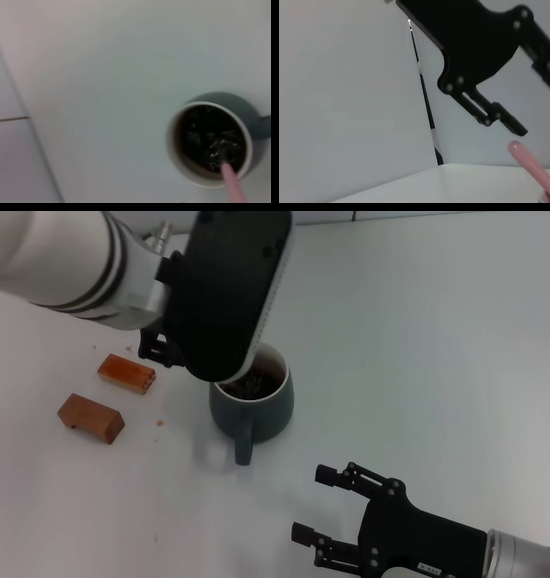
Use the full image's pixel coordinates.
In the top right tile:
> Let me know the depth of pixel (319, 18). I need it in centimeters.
86.5 centimeters
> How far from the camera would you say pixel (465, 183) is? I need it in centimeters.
75.9 centimeters
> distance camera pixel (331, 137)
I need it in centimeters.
85.6 centimeters
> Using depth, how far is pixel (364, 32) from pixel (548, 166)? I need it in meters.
0.489 meters
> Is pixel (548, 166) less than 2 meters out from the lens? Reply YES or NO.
YES
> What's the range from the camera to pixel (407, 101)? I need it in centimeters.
95.2 centimeters
